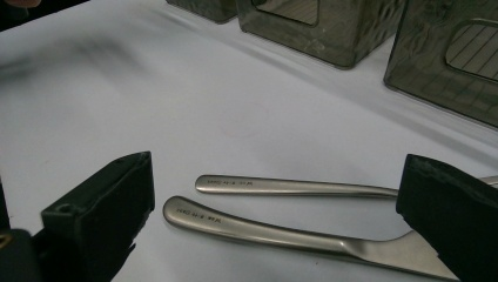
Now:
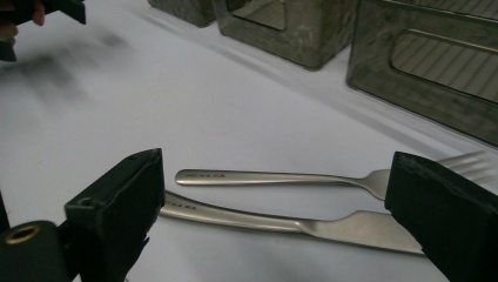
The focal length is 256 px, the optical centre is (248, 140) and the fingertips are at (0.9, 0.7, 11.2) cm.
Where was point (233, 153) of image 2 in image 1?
[260, 157]
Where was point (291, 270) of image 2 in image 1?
out of view
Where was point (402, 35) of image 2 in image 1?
[464, 26]
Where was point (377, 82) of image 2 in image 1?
[421, 82]
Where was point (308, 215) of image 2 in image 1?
[353, 233]
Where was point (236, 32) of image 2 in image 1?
[259, 28]
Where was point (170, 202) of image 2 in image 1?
[191, 212]
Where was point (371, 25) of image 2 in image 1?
[423, 15]
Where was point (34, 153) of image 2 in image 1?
[39, 152]
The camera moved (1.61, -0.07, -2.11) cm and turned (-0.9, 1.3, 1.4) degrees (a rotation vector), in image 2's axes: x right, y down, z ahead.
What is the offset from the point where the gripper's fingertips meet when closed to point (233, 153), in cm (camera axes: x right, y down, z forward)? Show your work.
In image 1: (260, 157)
Lens distortion: small
Without the rotation = (260, 157) rotated by (0.9, -1.3, -1.4) degrees = (255, 153)
Parallax in x = 255 - 233 = 22 px
Pixels from centre = 255 - 248 = 7 px
Depth = (focal length * move right - pixels from centre * move ahead) / parallax = (256 * 1.61 - 7 * (-2.11)) / 22 = (412.16 - (-14.77)) / 22 = 426.93 / 22 = 19.4 cm
Right of the camera = (x - centre x) * depth / focal length = (233 - 248) * 19.4 / 256 = -1.1 cm
Down from the camera = (y - centre y) * depth / focal length = (153 - 140) * 19.4 / 256 = 1.0 cm
From the fingertips = (right, down, depth) - fingertips = (-1.1, 1.0, 19.4) - (0.9, 0.7, 11.2) = (-2.0, 0.3, 8.2) cm
Would closing now pinch that exact spot? no
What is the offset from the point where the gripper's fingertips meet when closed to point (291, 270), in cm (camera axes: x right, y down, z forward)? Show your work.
In image 1: out of view, so can't triangulate
Depth by eye: about 13.8 cm
Right of the camera = (x - centre x) * depth / focal length = (291 - 248) * 13.8 / 256 = 2.3 cm
Down from the camera = (y - centre y) * depth / focal length = (270 - 140) * 13.8 / 256 = 7.0 cm
From the fingertips = (right, down, depth) - fingertips = (2.3, 7.0, 13.8) - (0.9, 0.7, 11.2) = (1.4, 6.3, 2.6) cm
Would closing now pinch that exact spot? no
